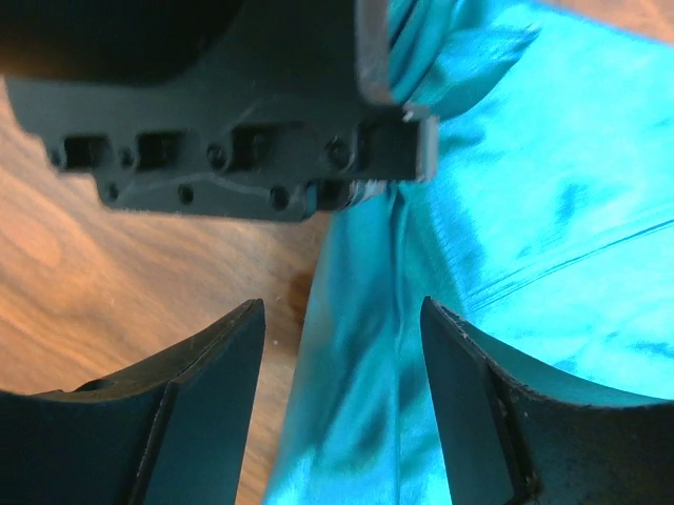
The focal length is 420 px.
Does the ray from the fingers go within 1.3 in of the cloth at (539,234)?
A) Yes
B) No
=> B) No
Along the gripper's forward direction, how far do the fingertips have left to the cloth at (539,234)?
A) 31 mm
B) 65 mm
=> A) 31 mm
